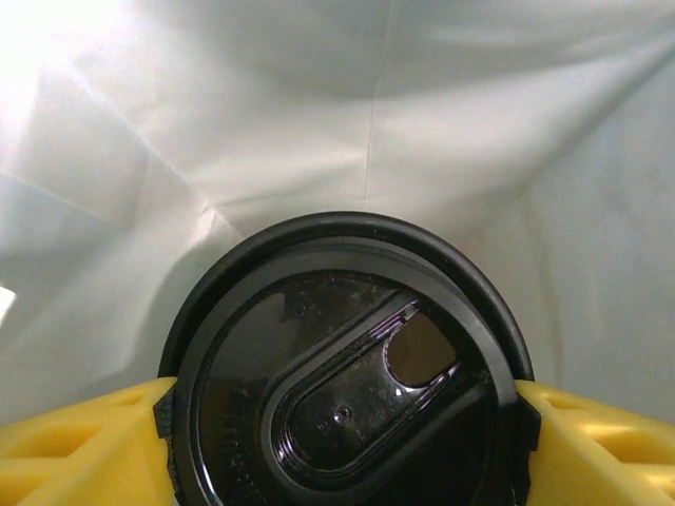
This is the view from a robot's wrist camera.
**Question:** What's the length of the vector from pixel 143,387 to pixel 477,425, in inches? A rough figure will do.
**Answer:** 3

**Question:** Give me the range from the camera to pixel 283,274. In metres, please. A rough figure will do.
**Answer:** 0.08

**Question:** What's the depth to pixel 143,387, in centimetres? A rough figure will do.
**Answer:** 8

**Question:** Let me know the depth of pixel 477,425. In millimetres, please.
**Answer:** 81

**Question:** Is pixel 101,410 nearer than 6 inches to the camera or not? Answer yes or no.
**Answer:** Yes.

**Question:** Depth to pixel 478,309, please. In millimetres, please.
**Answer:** 92

